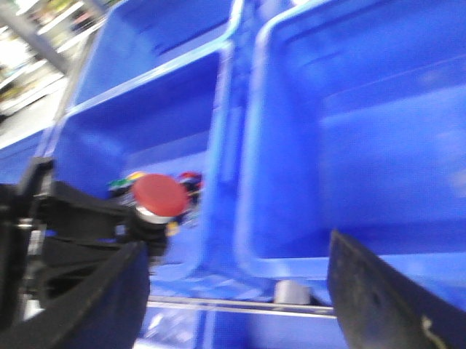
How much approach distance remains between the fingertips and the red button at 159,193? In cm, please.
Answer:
11.8 cm
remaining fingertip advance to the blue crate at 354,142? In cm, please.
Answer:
37.8 cm
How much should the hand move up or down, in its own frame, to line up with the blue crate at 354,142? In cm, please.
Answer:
7.2 cm down
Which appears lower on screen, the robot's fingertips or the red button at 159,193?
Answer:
the robot's fingertips
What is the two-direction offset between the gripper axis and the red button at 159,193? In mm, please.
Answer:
51 mm left, then 29 mm down
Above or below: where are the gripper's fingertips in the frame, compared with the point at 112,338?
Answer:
above
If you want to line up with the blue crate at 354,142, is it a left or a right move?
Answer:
right
